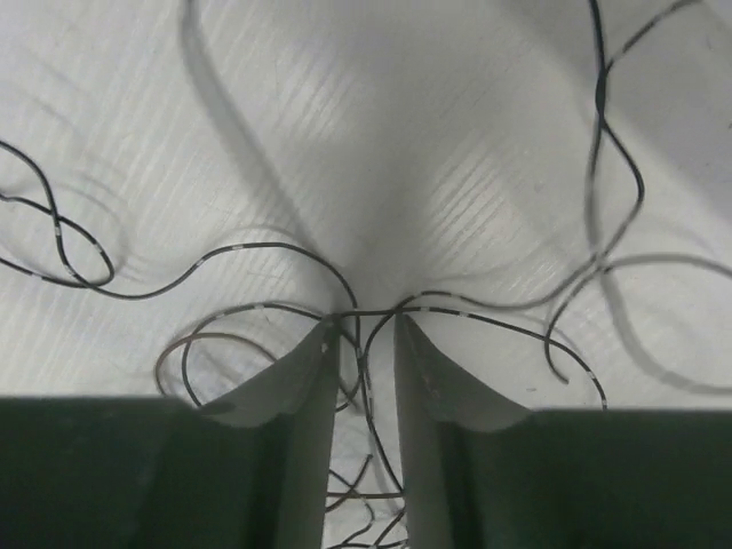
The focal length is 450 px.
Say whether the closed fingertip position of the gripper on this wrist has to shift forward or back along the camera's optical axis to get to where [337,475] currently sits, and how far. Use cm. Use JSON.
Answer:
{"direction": "forward", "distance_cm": 3.0}

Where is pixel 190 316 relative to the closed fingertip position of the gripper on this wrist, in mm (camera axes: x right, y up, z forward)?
(-59, 5, 2)

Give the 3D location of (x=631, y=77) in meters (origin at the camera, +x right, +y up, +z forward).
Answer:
(0.071, 0.055, 0.119)

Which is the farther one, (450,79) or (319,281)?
(319,281)

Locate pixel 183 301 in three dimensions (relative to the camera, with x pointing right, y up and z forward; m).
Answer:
(-0.062, -0.007, 0.149)

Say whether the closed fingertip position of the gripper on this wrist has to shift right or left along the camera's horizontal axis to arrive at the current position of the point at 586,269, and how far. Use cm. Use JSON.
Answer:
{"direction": "right", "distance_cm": 7.1}

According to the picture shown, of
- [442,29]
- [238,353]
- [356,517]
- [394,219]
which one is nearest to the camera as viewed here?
[442,29]

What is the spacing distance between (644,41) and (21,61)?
0.545ft

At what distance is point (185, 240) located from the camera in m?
0.140

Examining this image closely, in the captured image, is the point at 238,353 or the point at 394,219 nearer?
the point at 394,219

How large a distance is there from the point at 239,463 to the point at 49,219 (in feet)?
0.434

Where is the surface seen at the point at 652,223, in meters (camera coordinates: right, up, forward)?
(0.087, 0.017, 0.135)

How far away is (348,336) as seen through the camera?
6.05 inches

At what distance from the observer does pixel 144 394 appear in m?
0.164

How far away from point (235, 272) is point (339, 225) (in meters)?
0.038

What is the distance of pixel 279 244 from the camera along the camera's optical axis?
0.460 feet

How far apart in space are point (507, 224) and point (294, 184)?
0.215 feet

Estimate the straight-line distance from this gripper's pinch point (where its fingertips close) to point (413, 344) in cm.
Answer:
3.7

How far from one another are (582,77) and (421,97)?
0.044m

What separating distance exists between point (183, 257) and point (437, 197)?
82 millimetres

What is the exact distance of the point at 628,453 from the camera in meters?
0.031

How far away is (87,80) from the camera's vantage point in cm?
12.2

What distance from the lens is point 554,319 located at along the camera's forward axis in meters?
0.150

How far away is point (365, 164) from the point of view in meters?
0.130

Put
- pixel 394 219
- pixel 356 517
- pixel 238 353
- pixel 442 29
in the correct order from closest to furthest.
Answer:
pixel 442 29
pixel 394 219
pixel 238 353
pixel 356 517

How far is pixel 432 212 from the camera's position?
5.33 inches
